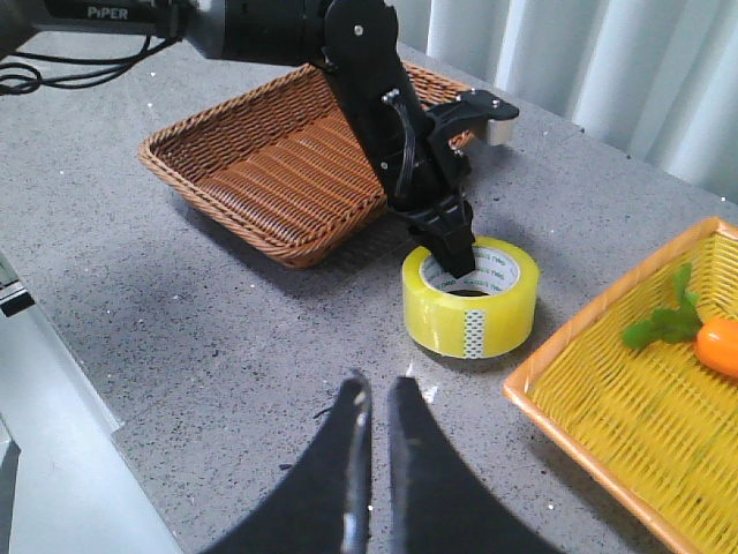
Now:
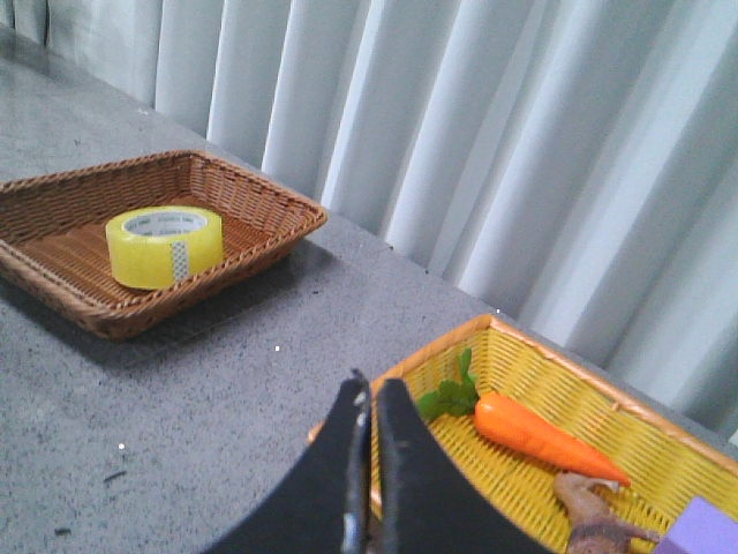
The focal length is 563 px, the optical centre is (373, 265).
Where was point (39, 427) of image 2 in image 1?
[254, 365]
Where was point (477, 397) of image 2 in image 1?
[700, 323]
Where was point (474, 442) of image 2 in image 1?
[694, 373]
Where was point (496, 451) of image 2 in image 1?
[723, 384]
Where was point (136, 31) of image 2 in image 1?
out of view
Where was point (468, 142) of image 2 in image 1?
out of view
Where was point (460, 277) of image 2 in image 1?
[672, 160]
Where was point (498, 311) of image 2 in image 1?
[724, 199]
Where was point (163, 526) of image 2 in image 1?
hidden
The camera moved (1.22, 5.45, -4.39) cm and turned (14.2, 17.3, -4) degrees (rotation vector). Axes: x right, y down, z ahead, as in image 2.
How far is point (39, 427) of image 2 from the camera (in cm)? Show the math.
Same point in image 1: (254, 365)
Lens distortion: small
Corrected for the turn = (254, 365) rotated by (-14.2, -17.3, 4) degrees = (23, 526)
Parallax in y = 526 - 427 = 99 px
Pixels from centre = 526 - 265 = 261 px
Depth = (focal length × move down - pixels from centre × move ahead) / parallax = (563 × 5.45 - 261 × (-4.39)) / 99 = (3068.35 - (-1145.79)) / 99 = 4214.14 / 99 = 42.6 cm
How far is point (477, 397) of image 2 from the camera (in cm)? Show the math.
Same point in image 1: (700, 323)
Lens distortion: small
Corrected for the turn = (700, 323) rotated by (-14.2, -17.3, 4) degrees = (504, 472)
Parallax in y = 472 - 397 = 75 px
Pixels from centre = 472 - 265 = 207 px
Depth = (focal length × move down - pixels from centre × move ahead) / parallax = (563 × 5.45 - 207 × (-4.39)) / 75 = (3068.35 - (-908.73)) / 75 = 3977.08 / 75 = 53.0 cm
